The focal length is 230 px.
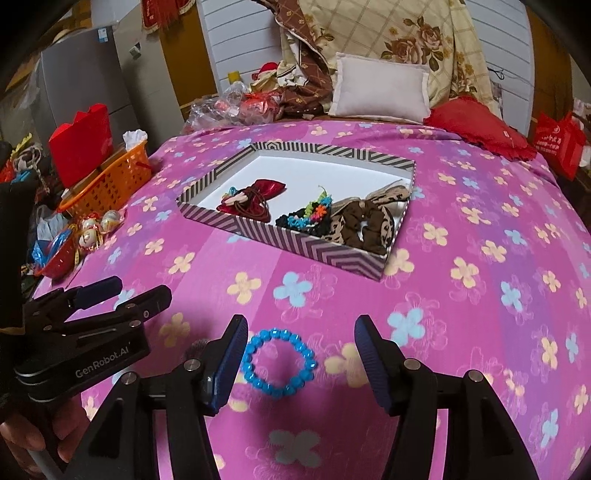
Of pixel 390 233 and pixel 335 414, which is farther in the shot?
pixel 390 233

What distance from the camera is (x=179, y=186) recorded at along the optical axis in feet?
1.461

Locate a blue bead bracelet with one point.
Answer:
(278,363)

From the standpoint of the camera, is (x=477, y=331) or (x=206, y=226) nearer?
(x=477, y=331)

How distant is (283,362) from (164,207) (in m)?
0.389

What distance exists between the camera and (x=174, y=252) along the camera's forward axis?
11.68 inches

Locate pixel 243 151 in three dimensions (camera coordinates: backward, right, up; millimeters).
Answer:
(-419, -110, 228)

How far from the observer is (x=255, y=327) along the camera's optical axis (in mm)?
204

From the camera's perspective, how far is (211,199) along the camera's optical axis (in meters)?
0.369

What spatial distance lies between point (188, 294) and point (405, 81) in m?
1.032

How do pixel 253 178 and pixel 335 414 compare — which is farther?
pixel 253 178

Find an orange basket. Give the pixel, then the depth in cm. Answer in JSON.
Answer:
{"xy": [110, 181], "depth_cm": 41.7}

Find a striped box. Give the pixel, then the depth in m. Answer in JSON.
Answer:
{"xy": [332, 254], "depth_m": 0.222}

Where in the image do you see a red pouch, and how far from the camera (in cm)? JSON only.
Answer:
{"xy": [258, 192], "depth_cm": 32.3}

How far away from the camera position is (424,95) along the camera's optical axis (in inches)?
24.79

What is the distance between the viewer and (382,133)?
1.434 feet

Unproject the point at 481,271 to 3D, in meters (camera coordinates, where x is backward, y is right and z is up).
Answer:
(-0.200, 0.212, -0.010)

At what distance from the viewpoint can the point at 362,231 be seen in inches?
9.50

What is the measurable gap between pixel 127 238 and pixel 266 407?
1.309 ft

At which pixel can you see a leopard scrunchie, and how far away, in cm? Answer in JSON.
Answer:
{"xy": [364, 225], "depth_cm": 24.5}

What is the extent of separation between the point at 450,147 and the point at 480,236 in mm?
352

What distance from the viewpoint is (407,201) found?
0.235m
